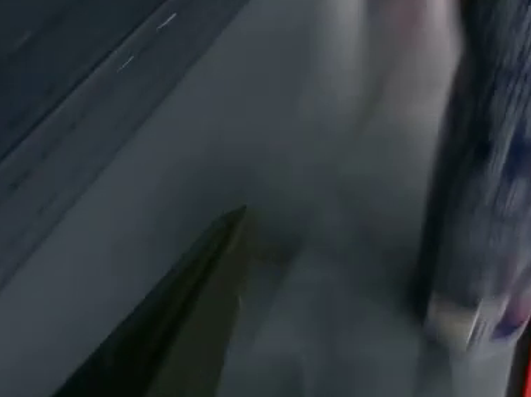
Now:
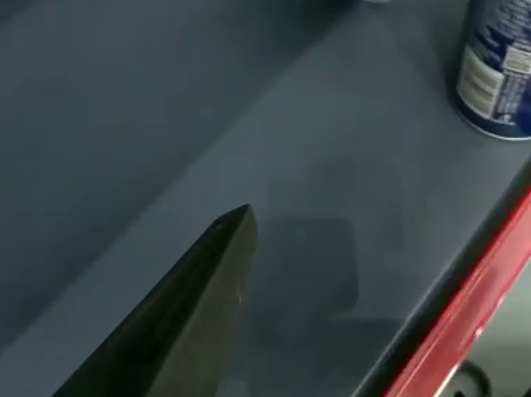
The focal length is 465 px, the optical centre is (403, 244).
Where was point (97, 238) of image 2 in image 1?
out of view
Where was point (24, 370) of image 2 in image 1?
out of view
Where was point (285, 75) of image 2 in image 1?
[251, 345]
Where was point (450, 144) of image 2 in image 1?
[439, 371]
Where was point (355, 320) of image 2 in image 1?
out of view
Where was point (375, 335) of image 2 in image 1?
out of view
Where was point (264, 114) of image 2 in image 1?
out of view
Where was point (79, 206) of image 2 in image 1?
out of view
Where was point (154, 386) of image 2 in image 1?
on the gripper
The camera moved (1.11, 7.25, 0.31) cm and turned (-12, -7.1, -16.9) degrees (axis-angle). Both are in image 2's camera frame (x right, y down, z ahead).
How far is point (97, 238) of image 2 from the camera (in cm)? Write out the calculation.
Match in image 1: out of view, so can't triangulate
Depth by eye ≈ 21.9 cm
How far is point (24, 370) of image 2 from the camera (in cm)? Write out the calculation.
Match in image 1: out of view, so can't triangulate
Depth by eye ≈ 19.8 cm
